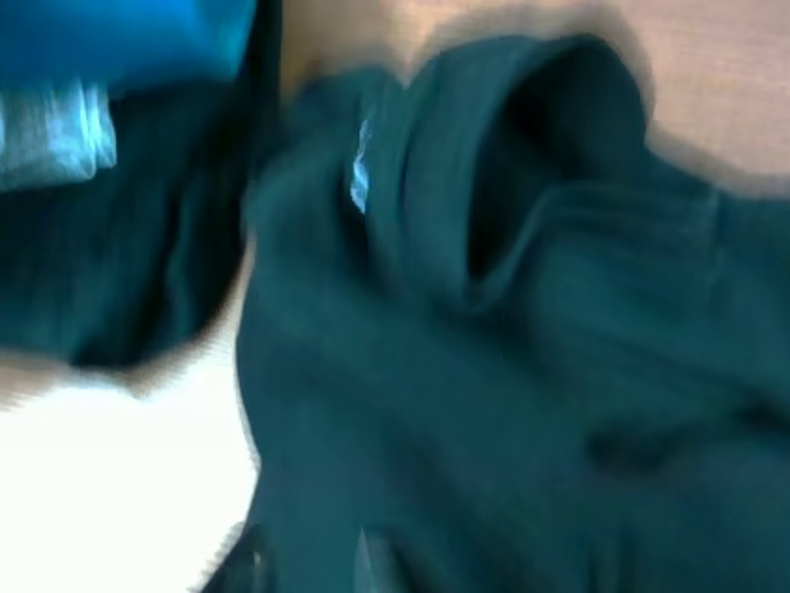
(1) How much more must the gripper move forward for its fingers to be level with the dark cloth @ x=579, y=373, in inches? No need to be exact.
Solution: About 4 in
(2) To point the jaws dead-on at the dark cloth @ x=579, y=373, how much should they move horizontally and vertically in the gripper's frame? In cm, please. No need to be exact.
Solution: Right 9 cm; down 3 cm
